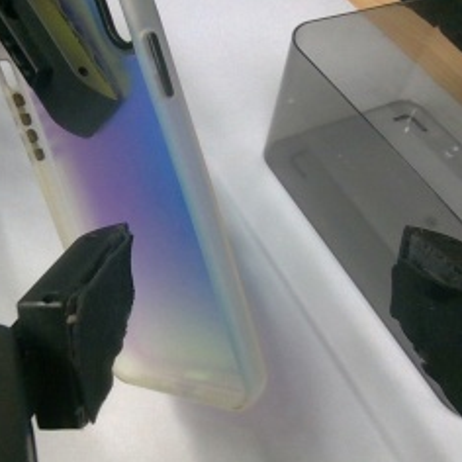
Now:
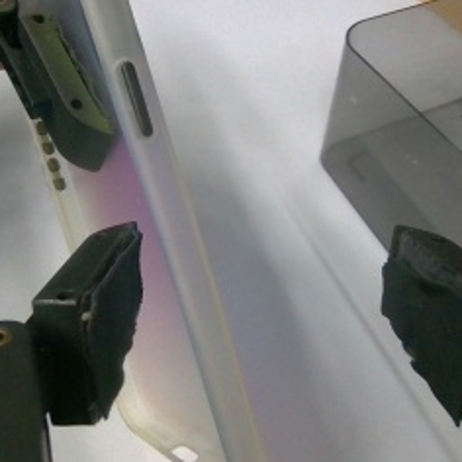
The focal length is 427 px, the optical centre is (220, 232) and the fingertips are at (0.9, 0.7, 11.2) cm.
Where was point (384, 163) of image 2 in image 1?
[325, 161]
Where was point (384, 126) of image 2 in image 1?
[325, 125]
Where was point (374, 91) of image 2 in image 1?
[319, 90]
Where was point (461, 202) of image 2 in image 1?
[396, 199]
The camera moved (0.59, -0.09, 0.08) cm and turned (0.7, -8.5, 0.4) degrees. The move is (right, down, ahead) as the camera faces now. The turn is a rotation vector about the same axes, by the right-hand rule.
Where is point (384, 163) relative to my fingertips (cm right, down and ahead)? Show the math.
In image 1: (325, 161)
Lens distortion: small
Corrected for the turn = (325, 161) rotated by (-0.7, 8.5, -0.4) degrees = (394, 162)
Shift in x = 394 - 384 = 10 px
Pixels from centre = 394 - 220 = 174 px
Depth = (focal length * move right - pixels from centre * move ahead) / shift = (427 * 0.59 - 174 * 0.08) / 10 = (251.93 - 13.92) / 10 = 238.01 / 10 = 23.8 cm
Right of the camera = (x - centre x) * depth / focal length = (384 - 220) * 23.8 / 427 = 9.1 cm
Down from the camera = (y - centre y) * depth / focal length = (163 - 232) * 23.8 / 427 = -3.8 cm
From the fingertips = (right, down, depth) - fingertips = (9.1, -3.8, 23.8) - (0.9, 0.7, 11.2) = (8.2, -4.5, 12.6) cm
Between the fingers? no
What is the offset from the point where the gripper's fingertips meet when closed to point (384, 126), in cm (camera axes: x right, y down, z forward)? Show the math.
In image 1: (325, 125)
Lens distortion: small
Corrected for the turn = (325, 125) rotated by (-0.7, 8.5, -0.4) degrees = (394, 124)
Shift in x = 394 - 384 = 10 px
Pixels from centre = 394 - 220 = 174 px
Depth = (focal length * move right - pixels from centre * move ahead) / shift = (427 * 0.59 - 174 * 0.08) / 10 = (251.93 - 13.92) / 10 = 238.01 / 10 = 23.8 cm
Right of the camera = (x - centre x) * depth / focal length = (384 - 220) * 23.8 / 427 = 9.1 cm
Down from the camera = (y - centre y) * depth / focal length = (126 - 232) * 23.8 / 427 = -5.9 cm
From the fingertips = (right, down, depth) - fingertips = (9.1, -5.9, 23.8) - (0.9, 0.7, 11.2) = (8.2, -6.6, 12.6) cm
Between the fingers? no
